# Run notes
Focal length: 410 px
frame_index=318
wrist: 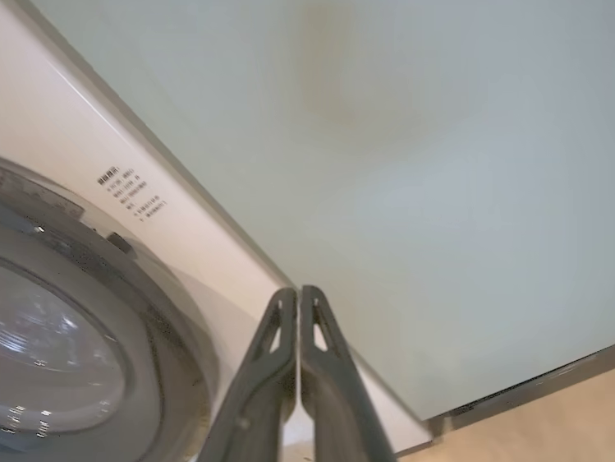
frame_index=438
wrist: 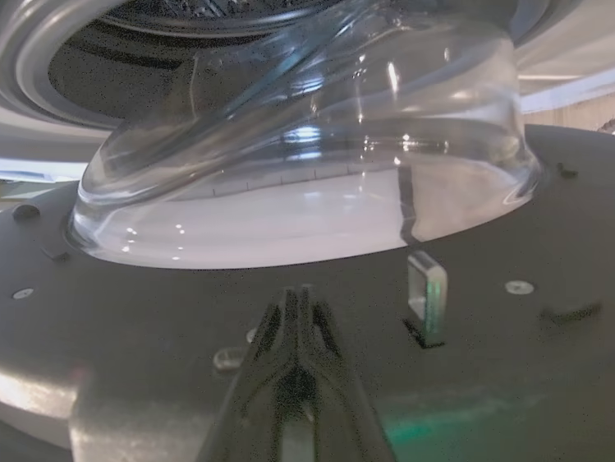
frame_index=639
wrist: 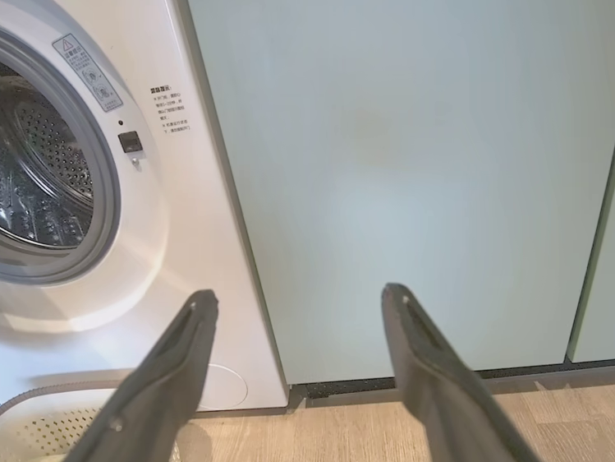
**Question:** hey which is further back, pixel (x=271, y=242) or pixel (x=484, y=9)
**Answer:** Pixel (x=271, y=242) is deeper.

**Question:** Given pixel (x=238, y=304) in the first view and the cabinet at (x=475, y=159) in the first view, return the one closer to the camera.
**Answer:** The cabinet at (x=475, y=159) in the first view is nearer the lens.

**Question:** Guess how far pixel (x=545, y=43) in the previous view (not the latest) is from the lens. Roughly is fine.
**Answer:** About 285 millimeters from the camera.

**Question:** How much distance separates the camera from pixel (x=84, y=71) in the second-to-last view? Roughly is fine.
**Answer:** Approximately 269 millimeters.

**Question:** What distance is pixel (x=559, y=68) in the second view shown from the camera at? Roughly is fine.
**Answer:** Approximately 335 millimeters.

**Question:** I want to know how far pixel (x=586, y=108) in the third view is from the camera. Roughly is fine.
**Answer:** I'd estimate 410 millimeters.

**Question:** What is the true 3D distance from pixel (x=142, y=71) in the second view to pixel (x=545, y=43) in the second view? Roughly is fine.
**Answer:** About 295 millimeters.

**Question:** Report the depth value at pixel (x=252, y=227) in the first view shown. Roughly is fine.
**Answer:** It's roughly 333 millimeters from the lens.

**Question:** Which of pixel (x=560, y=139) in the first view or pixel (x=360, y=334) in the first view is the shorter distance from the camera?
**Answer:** I'd say pixel (x=560, y=139) in the first view.

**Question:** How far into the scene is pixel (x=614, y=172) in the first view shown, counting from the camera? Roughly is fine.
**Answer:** Somewhere near 311 millimeters.

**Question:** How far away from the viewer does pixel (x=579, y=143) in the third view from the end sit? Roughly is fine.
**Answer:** I'd say 297 millimeters.

